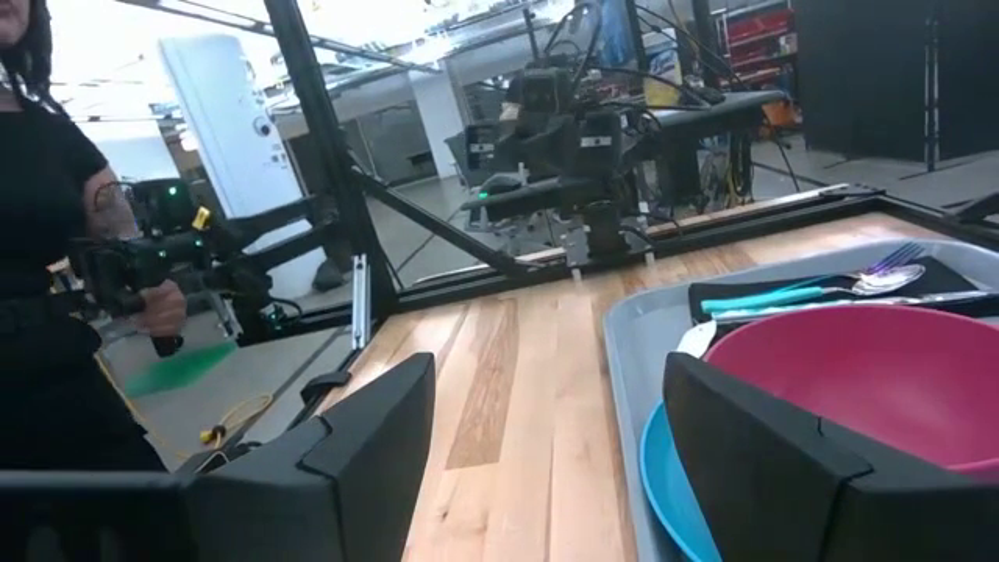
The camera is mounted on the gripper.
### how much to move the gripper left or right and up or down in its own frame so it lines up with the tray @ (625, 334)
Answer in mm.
Right: 116 mm, down: 178 mm.

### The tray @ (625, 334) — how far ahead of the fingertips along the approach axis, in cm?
38.2 cm.

